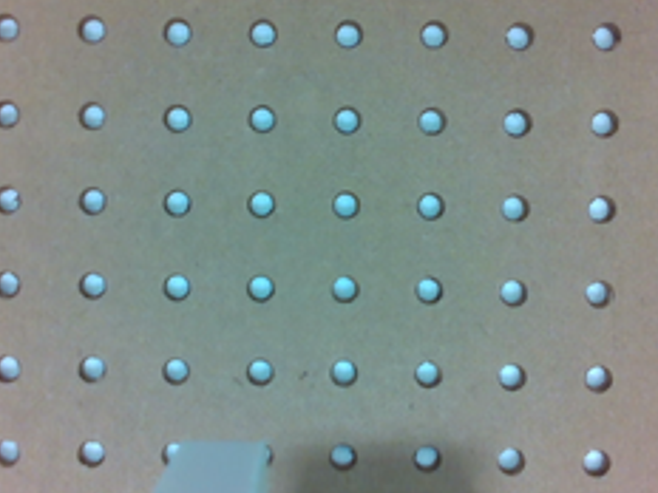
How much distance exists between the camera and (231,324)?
0.858 feet

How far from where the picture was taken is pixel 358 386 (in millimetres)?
263

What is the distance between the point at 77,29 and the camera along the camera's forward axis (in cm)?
25.7

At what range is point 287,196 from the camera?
26.0 cm

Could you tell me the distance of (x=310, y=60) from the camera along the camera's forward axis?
0.848 ft

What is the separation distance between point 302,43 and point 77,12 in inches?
2.63

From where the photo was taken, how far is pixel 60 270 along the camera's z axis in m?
0.260

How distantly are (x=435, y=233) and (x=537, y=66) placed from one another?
0.190ft

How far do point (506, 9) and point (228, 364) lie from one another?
0.440 feet

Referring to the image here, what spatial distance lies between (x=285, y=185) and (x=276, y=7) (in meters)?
0.053

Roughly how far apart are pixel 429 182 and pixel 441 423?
73 millimetres

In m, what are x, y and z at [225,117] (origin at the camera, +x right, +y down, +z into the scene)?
(-0.031, -0.039, 0.259)

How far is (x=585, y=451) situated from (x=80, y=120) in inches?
7.13

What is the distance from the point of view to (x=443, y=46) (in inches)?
10.20

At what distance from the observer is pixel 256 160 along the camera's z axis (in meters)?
0.260

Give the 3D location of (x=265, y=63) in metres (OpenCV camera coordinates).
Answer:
(-0.019, -0.054, 0.258)

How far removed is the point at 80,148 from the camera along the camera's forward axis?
259mm

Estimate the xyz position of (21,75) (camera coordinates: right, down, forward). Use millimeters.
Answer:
(-91, -51, 258)
